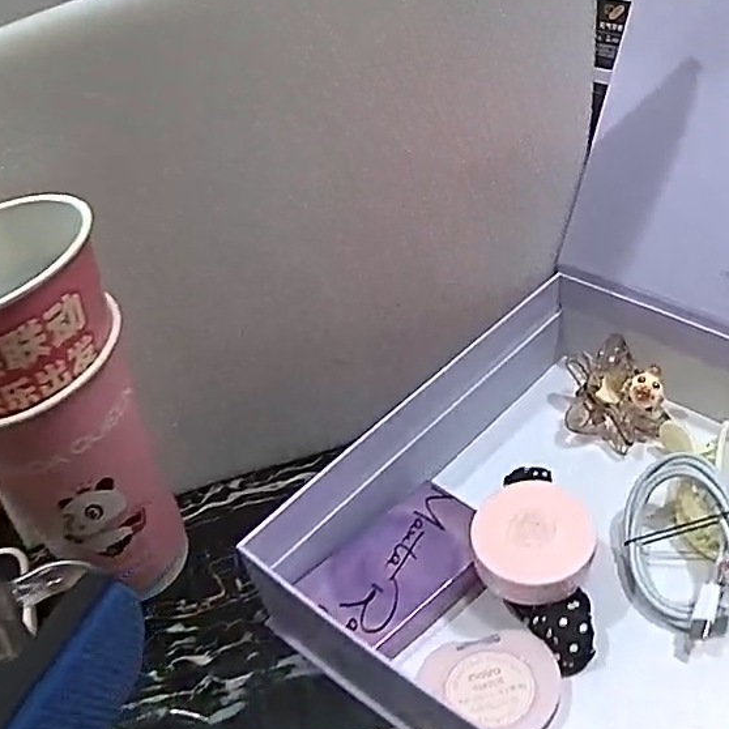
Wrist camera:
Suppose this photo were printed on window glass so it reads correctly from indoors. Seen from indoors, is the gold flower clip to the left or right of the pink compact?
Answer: right
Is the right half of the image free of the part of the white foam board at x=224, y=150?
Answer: yes
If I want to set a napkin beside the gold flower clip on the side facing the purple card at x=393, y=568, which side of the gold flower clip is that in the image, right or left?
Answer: left
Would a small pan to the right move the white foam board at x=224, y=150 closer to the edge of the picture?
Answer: yes
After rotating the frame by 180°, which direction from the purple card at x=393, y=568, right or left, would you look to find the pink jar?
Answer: left
